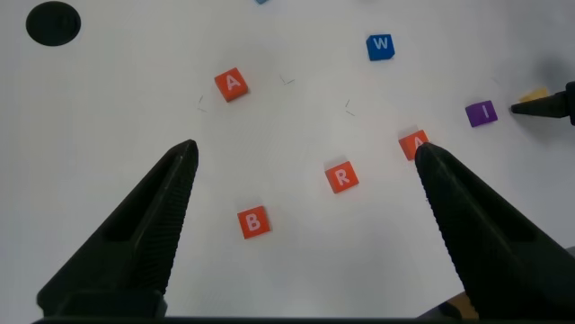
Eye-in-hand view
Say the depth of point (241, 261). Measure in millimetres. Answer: 324 mm.
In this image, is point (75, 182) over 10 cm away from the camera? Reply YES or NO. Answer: YES.
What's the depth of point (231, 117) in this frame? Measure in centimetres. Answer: 35.2 cm.
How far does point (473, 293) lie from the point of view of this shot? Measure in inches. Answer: 3.3 in.
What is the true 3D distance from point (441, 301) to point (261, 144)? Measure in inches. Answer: 11.3 in.
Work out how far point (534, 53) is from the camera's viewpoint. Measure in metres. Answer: 0.433 m.
